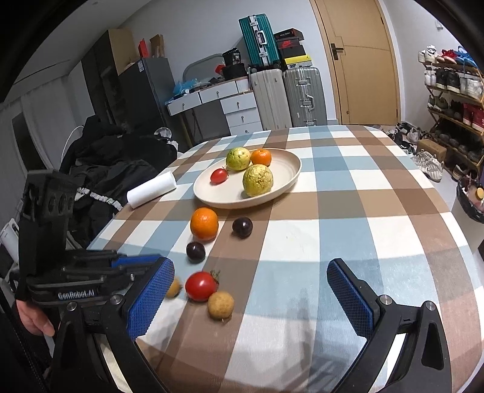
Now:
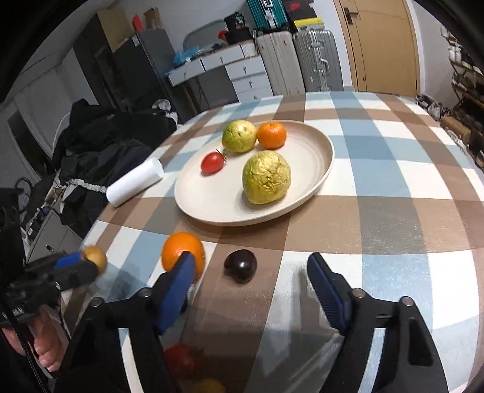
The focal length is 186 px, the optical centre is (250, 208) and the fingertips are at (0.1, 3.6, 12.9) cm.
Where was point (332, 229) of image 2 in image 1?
[299, 209]
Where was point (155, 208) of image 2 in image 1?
[173, 206]
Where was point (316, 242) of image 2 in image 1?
[289, 215]
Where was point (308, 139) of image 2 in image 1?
[286, 160]
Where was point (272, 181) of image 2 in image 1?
[261, 180]
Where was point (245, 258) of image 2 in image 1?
[246, 221]
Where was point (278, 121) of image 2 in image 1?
[266, 149]
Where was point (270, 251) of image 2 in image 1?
[260, 222]
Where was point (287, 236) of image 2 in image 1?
[271, 213]
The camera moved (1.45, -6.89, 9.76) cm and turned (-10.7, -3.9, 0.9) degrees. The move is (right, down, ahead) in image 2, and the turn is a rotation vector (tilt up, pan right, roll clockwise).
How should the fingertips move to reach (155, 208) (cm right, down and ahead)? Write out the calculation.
In image 1: (173, 206)
Lens distortion: small
Corrected for the turn = (173, 206) rotated by (10.7, 3.9, -0.9) degrees = (186, 172)
Parallax in y = 172 - 208 = -36 px
Pixels from centre = 172 - 208 = -36 px
Depth = (focal length * move down - pixels from centre * move ahead) / parallax = (186 * (-6.89) - (-36) * 9.76) / (-36) = (-1281.54 - (-351.36)) / (-36) = -930.18 / (-36) = 25.8 cm
Right of the camera: about -14.5 cm
Down from the camera: about -0.1 cm
Offset = (right, down, depth) - fingertips = (-14.5, -0.1, 25.8) - (0.1, 3.6, 12.9) = (-14.6, -3.7, 12.9) cm
Between the fingers? no
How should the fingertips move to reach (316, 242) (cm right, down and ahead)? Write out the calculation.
In image 1: (289, 215)
Lens distortion: small
Corrected for the turn = (289, 215) rotated by (10.7, 3.9, -0.9) degrees = (303, 179)
Parallax in y = 179 - 242 = -63 px
Pixels from centre = 179 - 208 = -29 px
Depth = (focal length * move down - pixels from centre * move ahead) / parallax = (186 * (-6.89) - (-29) * 9.76) / (-63) = (-1281.54 - (-283.04)) / (-63) = -998.5 / (-63) = 15.8 cm
Right of the camera: about 6.0 cm
Down from the camera: about 3.0 cm
Offset = (right, down, depth) - fingertips = (6.0, 3.0, 15.8) - (0.1, 3.6, 12.9) = (5.9, -0.6, 2.9) cm
Between the fingers? no
